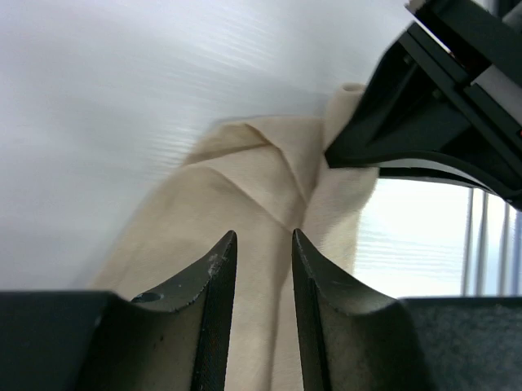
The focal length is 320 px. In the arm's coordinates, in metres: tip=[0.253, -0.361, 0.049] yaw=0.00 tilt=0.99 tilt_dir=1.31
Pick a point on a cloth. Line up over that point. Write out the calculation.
Cloth: pixel (256, 179)
Where the gripper would land: (236, 232)
Offset right in the picture: about 0.011 m
Offset up in the picture: about 0.031 m
Picture right, in the arm's axes = (cos(yaw), sin(yaw)) = (cos(0.00), sin(0.00)) = (1.000, 0.000)
Picture up, in the arm's axes = (-sin(yaw), cos(yaw)) = (0.000, 1.000)
Move = offset right * picture right + offset up * picture up = 0.011 * (1.000, 0.000) + 0.031 * (0.000, 1.000) = (0.011, 0.031) m
Goal = tip + move = (0.253, -0.361) + (0.011, 0.031) = (0.264, -0.330) m
Length of the move = sqrt(0.011^2 + 0.031^2) = 0.033 m
Already lined up (within 0.02 m)? 0.033 >= 0.02, so no
